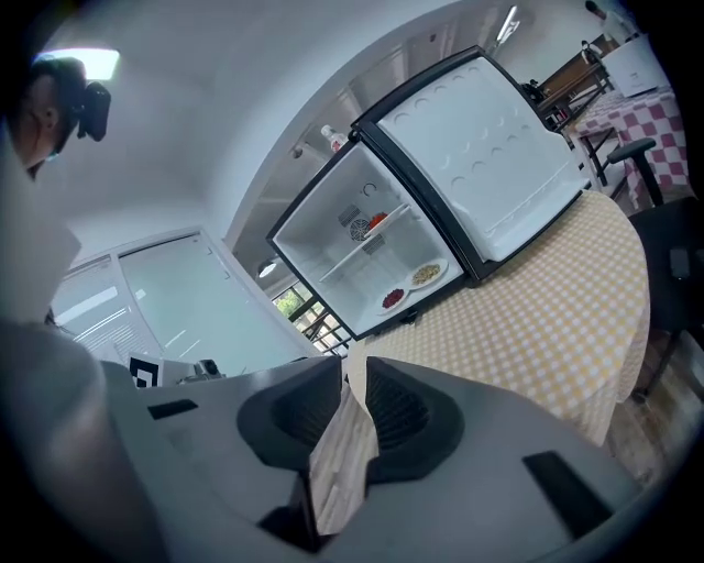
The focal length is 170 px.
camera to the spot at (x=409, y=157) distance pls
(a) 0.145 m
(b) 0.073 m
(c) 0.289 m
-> c
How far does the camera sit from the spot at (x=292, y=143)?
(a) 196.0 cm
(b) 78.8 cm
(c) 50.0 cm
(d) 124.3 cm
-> d
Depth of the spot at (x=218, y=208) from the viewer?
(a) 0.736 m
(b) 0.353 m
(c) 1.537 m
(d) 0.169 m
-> c
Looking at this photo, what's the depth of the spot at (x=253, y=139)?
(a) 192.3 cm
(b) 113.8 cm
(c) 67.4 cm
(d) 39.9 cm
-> b
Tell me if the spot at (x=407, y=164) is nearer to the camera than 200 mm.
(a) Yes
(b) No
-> b
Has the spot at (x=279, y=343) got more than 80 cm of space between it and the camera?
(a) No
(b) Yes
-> b
